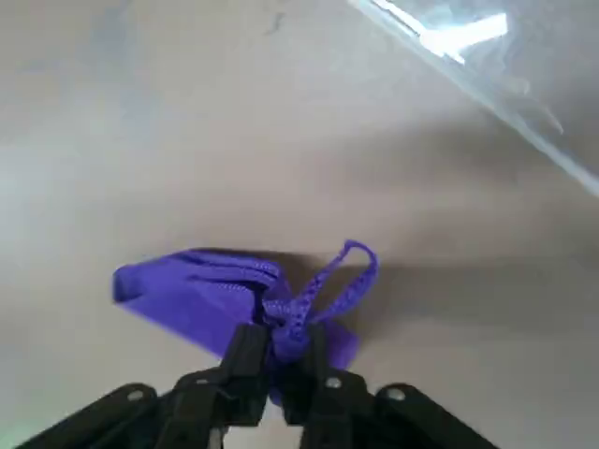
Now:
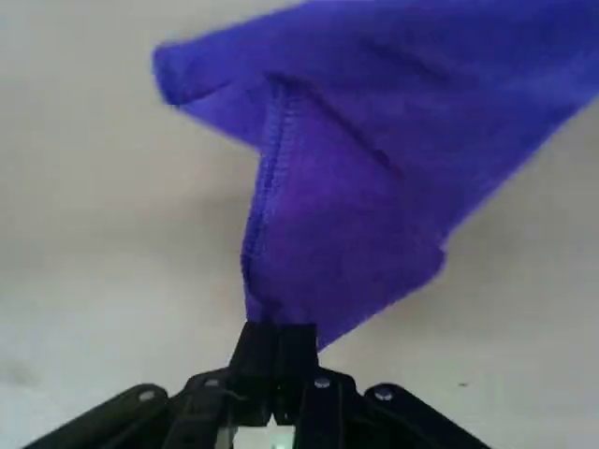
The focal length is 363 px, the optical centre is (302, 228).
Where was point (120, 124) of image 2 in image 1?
[103, 312]
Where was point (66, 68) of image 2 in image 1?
[75, 278]
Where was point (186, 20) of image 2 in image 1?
[130, 256]
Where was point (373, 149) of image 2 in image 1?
hidden
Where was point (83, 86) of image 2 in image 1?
[83, 288]
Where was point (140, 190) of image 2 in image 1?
[118, 355]
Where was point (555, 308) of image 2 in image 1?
out of view
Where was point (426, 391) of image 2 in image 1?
out of view
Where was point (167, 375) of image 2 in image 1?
out of view
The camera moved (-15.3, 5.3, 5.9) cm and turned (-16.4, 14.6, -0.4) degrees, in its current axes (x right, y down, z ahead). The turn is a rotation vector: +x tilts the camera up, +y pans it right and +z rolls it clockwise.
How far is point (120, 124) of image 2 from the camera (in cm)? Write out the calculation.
In image 1: (103, 312)
Lens distortion: small
With the camera's turn undone = (103, 312) rotated by (16.4, -14.6, 0.4) degrees = (-33, 210)
Shift in x = -33 - 120 = -153 px
Pixels from centre = -33 - 302 = -335 px
Depth = (focal length × move right - pixels from centre × move ahead) / shift = (363 × (-15.3) - (-335) × 5.9) / (-153) = (-5553.9 - (-1976.5)) / (-153) = -3577.4 / (-153) = 23.4 cm
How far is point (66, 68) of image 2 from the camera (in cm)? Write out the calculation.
In image 1: (75, 278)
Lens distortion: small
With the camera's turn undone = (75, 278) rotated by (16.4, -14.6, 0.4) degrees = (-83, 170)
Shift in x = -83 - 66 = -149 px
Pixels from centre = -83 - 302 = -385 px
Depth = (focal length × move right - pixels from centre × move ahead) / shift = (363 × (-15.3) - (-385) × 5.9) / (-149) = (-5553.9 - (-2271.5)) / (-149) = -3282.4 / (-149) = 22.0 cm
